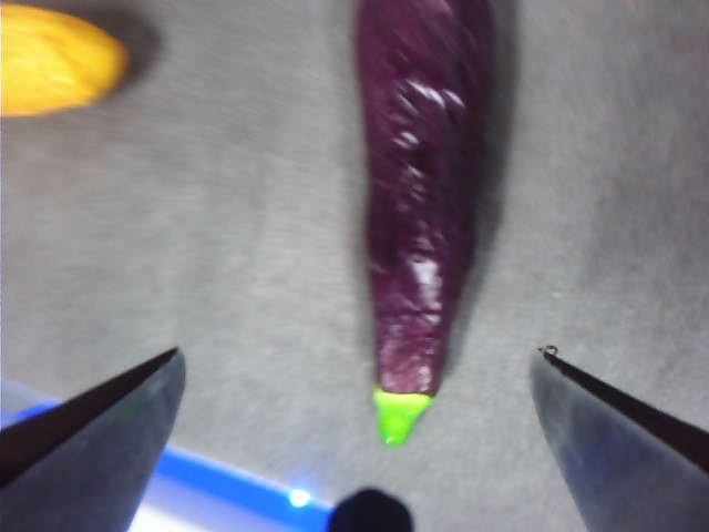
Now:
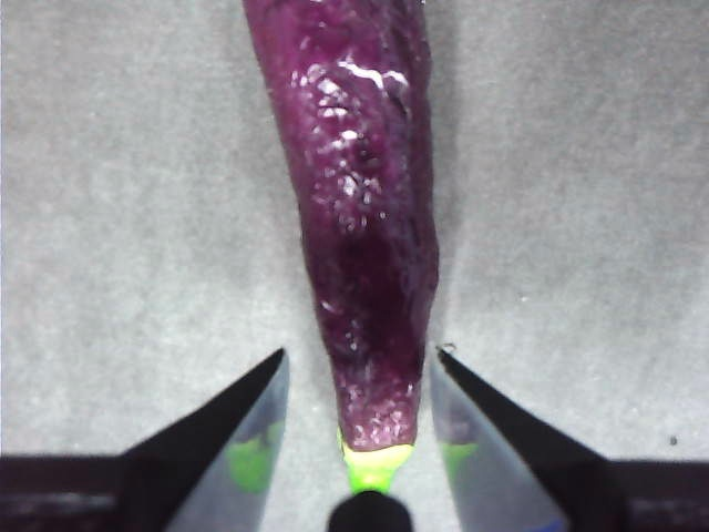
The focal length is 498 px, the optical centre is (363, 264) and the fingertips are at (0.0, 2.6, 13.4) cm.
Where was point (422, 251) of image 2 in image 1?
[459, 235]
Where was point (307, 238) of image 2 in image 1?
[370, 214]
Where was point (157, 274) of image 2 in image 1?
[258, 237]
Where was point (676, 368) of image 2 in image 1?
[691, 374]
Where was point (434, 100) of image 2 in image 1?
[494, 120]
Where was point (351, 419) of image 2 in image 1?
[382, 363]
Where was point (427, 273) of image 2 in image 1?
[462, 254]
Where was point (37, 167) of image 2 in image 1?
[184, 144]
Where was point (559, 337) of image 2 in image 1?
[585, 331]
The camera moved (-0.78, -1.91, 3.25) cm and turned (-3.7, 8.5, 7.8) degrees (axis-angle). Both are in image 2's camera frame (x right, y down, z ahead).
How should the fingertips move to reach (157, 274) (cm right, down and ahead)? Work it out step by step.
In image 1: (258, 237)
Lens distortion: small
Corrected for the turn = (258, 237) rotated by (3.7, -8.5, -7.8) degrees = (172, 223)
Parallax in y = 223 - 274 = -51 px
Pixels from centre = 223 - 264 = -41 px
Depth = (focal length * move down - pixels from centre * move ahead) / parallax = (498 * (-1.91) - (-41) * 3.25) / (-51) = (-951.18 - (-133.25)) / (-51) = -817.93 / (-51) = 16.0 cm
Right of the camera = (x - centre x) * depth / focal length = (157 - 363) * 16.0 / 498 = -6.6 cm
Down from the camera = (y - centre y) * depth / focal length = (274 - 264) * 16.0 / 498 = 0.3 cm
From the fingertips = (right, down, depth) - fingertips = (-6.6, 0.3, 16.0) - (0.0, 2.6, 13.4) = (-6.6, -2.3, 2.6) cm
Is that point where the fingertips would close? no
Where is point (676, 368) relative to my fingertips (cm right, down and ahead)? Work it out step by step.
In image 1: (691, 374)
Lens distortion: small
Corrected for the turn = (691, 374) rotated by (3.7, -8.5, -7.8) degrees = (600, 297)
Parallax in x = 600 - 676 = -76 px
Pixels from centre = 600 - 363 = 237 px
Depth = (focal length * move right - pixels from centre * move ahead) / parallax = (498 * (-0.78) - 237 * 3.25) / (-76) = (-388.44 - 770.25) / (-76) = -1158.69 / (-76) = 15.2 cm
Right of the camera = (x - centre x) * depth / focal length = (676 - 363) * 15.2 / 498 = 9.6 cm
Down from the camera = (y - centre y) * depth / focal length = (368 - 264) * 15.2 / 498 = 3.2 cm
From the fingertips = (right, down, depth) - fingertips = (9.6, 3.2, 15.2) - (0.0, 2.6, 13.4) = (9.6, 0.6, 1.8) cm
Is that point where the fingertips would close? no
